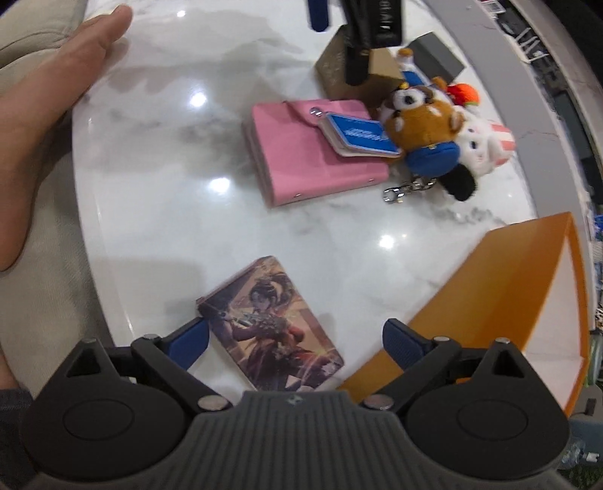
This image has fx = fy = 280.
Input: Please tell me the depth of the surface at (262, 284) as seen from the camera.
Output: Around 17 cm.
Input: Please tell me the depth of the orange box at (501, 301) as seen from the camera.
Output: Around 16 cm.
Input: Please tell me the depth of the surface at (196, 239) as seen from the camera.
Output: Around 18 cm.
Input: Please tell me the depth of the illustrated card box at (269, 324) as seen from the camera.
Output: Around 16 cm.
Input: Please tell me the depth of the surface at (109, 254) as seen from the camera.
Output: Around 16 cm.
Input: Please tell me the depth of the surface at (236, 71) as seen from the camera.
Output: Around 20 cm.
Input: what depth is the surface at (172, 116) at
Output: Depth: 18 cm.
